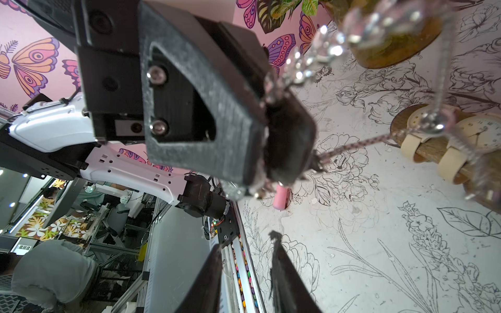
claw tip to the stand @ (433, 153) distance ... 21 centimetres
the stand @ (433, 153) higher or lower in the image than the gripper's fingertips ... higher
